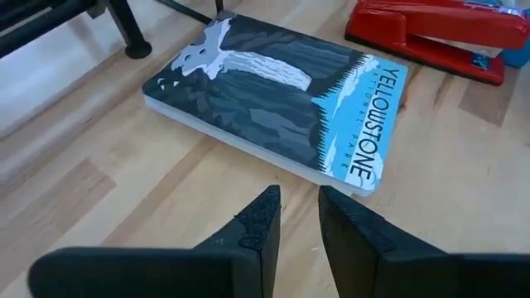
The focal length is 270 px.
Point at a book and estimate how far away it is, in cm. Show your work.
Position in the image: (287, 94)
Endpoints: (170, 61), (390, 134)
Apparent size = √((390 - 170)² + (134 - 61)²) = 232 px
True size ≈ 21.3 cm
Distance = focal length · true size / apparent size = 270 · 21.3 / 232 = 24.8 cm
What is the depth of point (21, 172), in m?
0.23
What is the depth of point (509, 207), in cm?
22.5
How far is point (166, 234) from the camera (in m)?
0.21
